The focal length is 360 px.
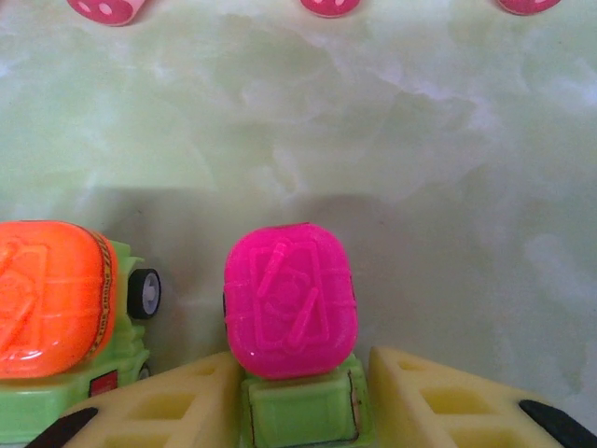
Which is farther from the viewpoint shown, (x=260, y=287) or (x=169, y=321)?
(x=169, y=321)

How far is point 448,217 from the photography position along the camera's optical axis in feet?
0.340

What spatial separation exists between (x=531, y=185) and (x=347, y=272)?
0.071 meters

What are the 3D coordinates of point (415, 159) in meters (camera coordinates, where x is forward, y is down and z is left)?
(0.107, -0.019, -0.034)

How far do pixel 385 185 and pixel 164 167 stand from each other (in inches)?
2.55

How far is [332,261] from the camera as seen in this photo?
0.069m

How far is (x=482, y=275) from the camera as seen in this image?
101 mm

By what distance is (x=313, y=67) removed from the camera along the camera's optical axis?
112 millimetres

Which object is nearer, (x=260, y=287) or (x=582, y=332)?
(x=260, y=287)

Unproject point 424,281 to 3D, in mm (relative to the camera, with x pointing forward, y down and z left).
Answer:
(100, 16, -34)

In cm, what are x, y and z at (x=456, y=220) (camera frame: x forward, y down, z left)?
(10.3, -0.1, -4.4)

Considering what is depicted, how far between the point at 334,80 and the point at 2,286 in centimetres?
9.6

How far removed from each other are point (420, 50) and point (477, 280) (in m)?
0.072

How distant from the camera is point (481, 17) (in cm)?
11.5

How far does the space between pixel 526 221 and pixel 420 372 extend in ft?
0.194

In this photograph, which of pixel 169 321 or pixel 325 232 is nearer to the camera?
pixel 325 232

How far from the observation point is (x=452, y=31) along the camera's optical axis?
0.375ft

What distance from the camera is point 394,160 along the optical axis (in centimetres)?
10.7

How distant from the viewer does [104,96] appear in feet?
0.361

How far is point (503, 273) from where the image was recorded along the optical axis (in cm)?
10.1

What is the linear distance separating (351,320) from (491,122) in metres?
0.080
